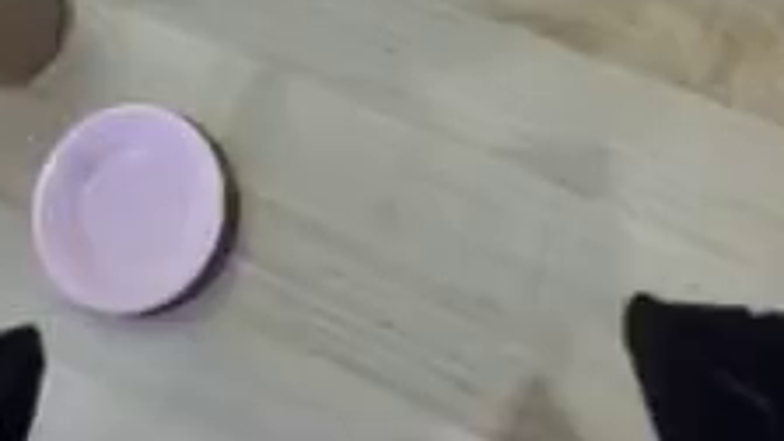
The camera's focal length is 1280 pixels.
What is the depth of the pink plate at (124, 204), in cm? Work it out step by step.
Real size ≈ 7.9 cm
Edges: (133, 106), (133, 316)
Size in pixels = 316 - 106 = 210 px
Distance = focal length * real size / size in pixels = 1280 * 7.9 / 210 = 48.2 cm
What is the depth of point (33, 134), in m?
0.507
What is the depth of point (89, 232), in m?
0.486
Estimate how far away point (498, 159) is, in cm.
44.7
